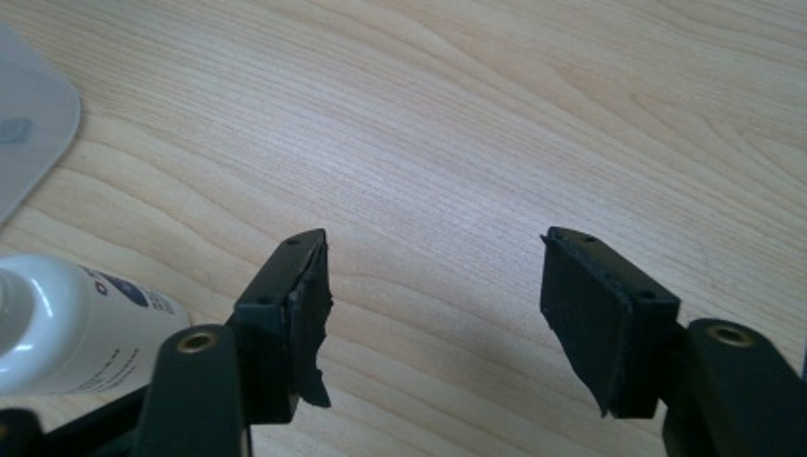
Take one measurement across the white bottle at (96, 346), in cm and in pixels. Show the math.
True size ≈ 3.2 cm
Edge pixels: (96, 271), (96, 393)
Size in the image = 393 − 271 = 122 px
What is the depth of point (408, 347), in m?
0.131
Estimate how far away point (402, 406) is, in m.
0.125
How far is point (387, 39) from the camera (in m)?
0.175
